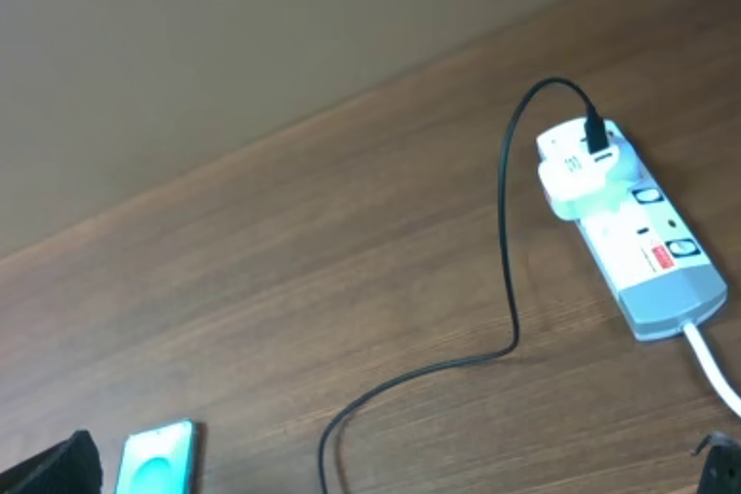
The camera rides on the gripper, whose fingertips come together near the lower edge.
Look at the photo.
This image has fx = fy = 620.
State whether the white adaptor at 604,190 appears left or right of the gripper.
right
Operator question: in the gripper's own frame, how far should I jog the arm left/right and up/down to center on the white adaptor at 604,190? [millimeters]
right 145 mm, then down 79 mm
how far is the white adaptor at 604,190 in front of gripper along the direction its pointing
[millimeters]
around 354 mm
